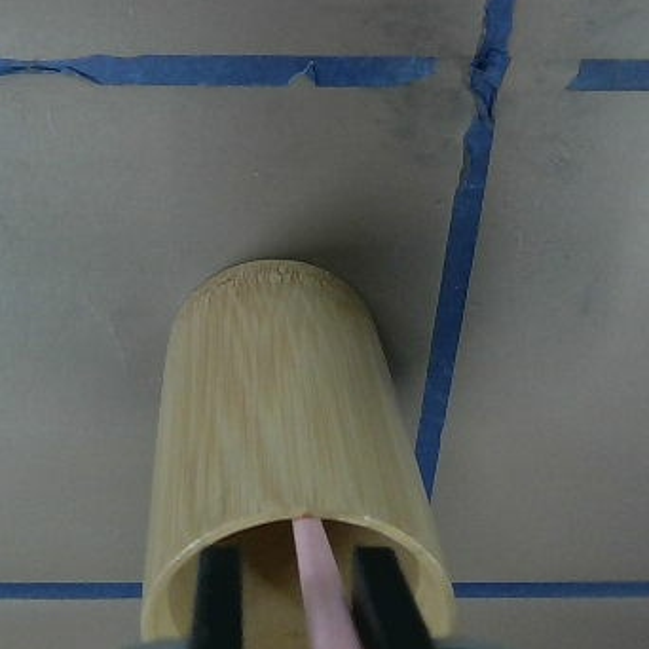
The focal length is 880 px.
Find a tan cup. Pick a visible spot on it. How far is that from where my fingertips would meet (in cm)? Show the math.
Where the fingertips would meet: at (298, 610), depth ≈ 16.0 cm
Tan cup: at (279, 420), depth ≈ 23.2 cm
Forward = object depth − fingertip depth = 23.2 − 16.0 = 7.2 cm
Right of the fingertips ≈ 0.0 cm
Down from the fingertips ≈ -2.3 cm
Straight-line distance = √(forward² + right² + down²) = √(7.2² + 0.0² + (-2.3)²) = 7.6 cm
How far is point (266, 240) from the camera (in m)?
0.31
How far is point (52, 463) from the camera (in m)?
0.36
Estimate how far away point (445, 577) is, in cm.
21.4
